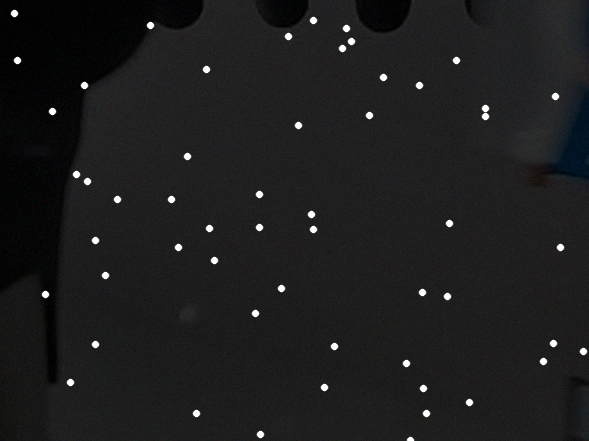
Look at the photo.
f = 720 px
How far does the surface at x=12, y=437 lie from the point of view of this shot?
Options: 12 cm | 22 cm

12 cm

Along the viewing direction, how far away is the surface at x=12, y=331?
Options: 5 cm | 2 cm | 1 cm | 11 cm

11 cm

